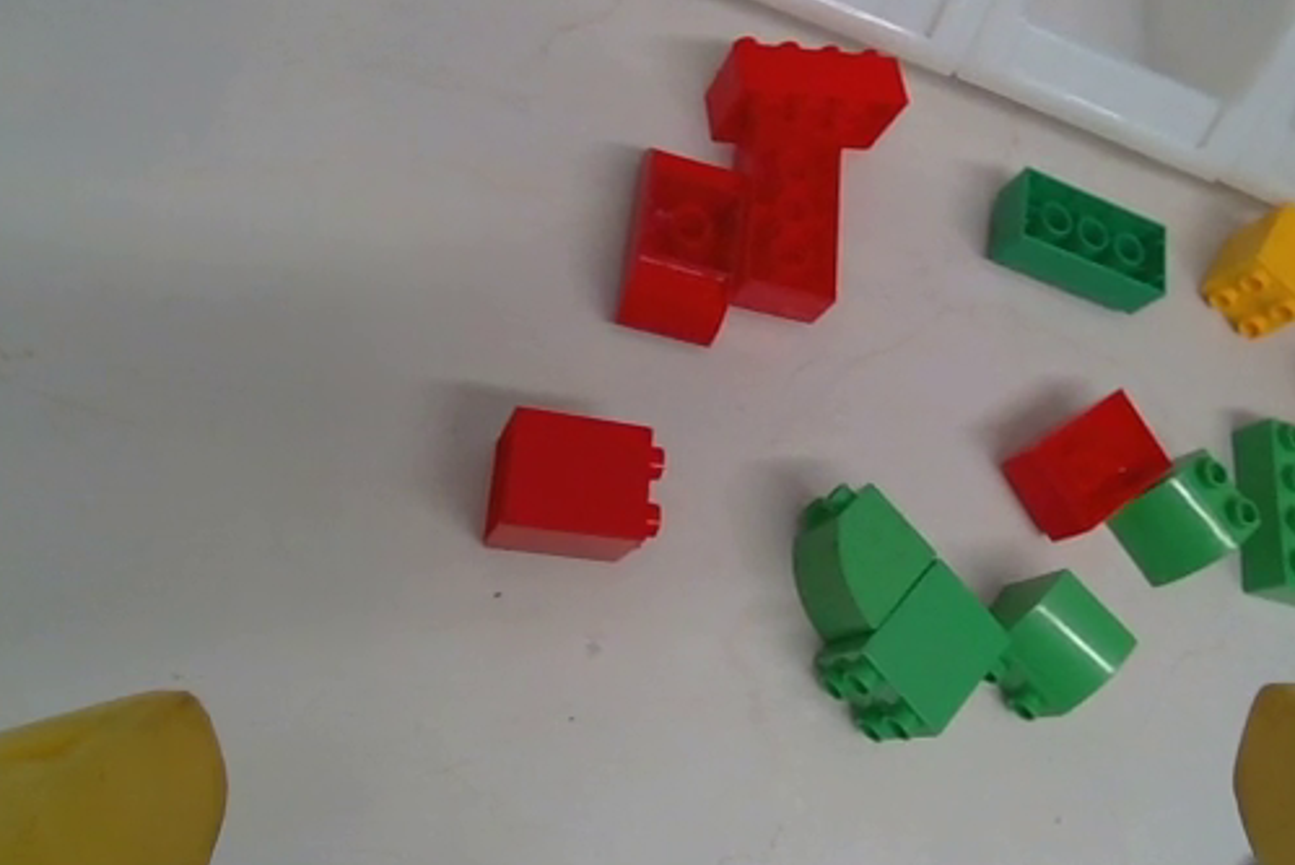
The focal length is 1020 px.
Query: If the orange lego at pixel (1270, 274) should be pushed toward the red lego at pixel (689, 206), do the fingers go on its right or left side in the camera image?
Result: Right.
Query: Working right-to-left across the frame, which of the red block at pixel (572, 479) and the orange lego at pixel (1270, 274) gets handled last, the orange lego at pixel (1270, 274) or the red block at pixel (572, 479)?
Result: The red block.
